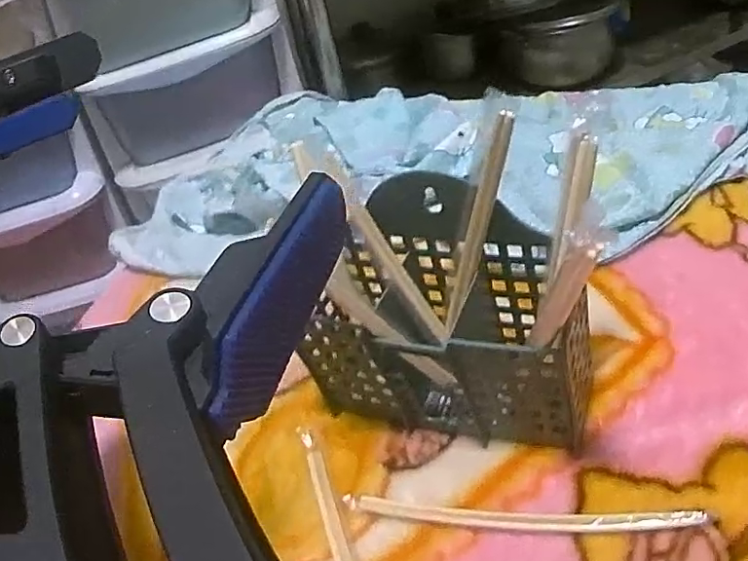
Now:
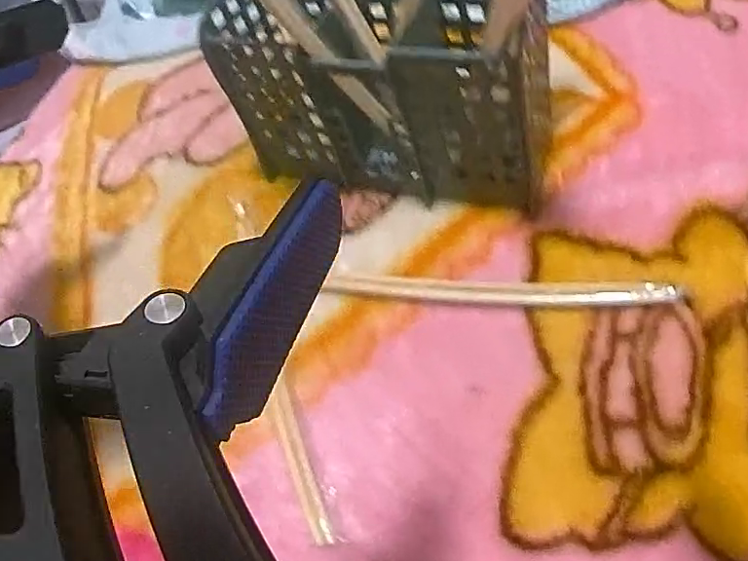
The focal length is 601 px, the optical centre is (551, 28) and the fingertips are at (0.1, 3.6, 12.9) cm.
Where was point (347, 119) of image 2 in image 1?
[408, 379]
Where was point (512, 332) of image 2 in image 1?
[562, 554]
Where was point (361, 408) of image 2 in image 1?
out of view
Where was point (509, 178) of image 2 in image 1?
[556, 427]
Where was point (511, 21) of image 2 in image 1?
[557, 326]
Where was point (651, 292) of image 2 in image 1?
[683, 518]
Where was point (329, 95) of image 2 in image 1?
[394, 363]
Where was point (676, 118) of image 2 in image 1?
[705, 359]
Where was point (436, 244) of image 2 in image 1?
[492, 481]
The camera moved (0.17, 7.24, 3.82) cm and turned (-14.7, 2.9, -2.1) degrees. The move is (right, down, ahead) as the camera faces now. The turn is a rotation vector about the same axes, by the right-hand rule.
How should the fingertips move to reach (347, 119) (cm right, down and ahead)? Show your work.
Match in image 1: (408, 379)
Lens distortion: too large to triangulate
Depth by eye ≈ 29.6 cm
Right of the camera ≈ -10.6 cm
Down from the camera ≈ 4.7 cm
From the fingertips = (right, down, depth) - fingertips = (-10.6, 4.7, 29.6) - (0.1, 3.6, 12.9) = (-10.7, 1.1, 16.7) cm
Between the fingers? no
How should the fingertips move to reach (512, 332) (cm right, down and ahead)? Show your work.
Match in image 1: (562, 554)
Lens distortion: too large to triangulate
Depth by eye ≈ 25.0 cm
Right of the camera ≈ -1.8 cm
Down from the camera ≈ 14.0 cm
From the fingertips = (right, down, depth) - fingertips = (-1.8, 14.0, 25.0) - (0.1, 3.6, 12.9) = (-1.9, 10.4, 12.1) cm
Between the fingers? no
